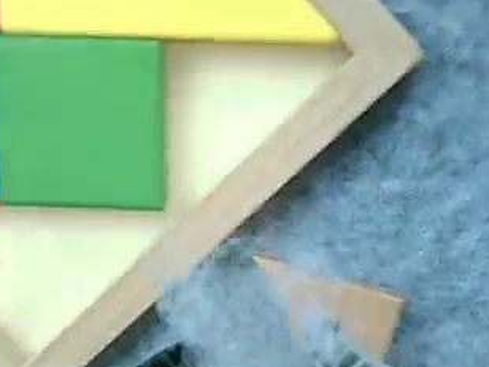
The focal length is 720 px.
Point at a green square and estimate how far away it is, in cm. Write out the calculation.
Location: (78, 104)
Endpoints: (77, 38), (77, 205)
Size in pixels = 205 − 38 = 167 px
True size ≈ 3.3 cm
Distance from the camera = focal length × true size ÷ size in pixels = 720 × 3.3 ÷ 167 = 14.2 cm
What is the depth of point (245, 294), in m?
0.129
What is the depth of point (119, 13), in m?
0.142
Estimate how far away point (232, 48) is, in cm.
14.4
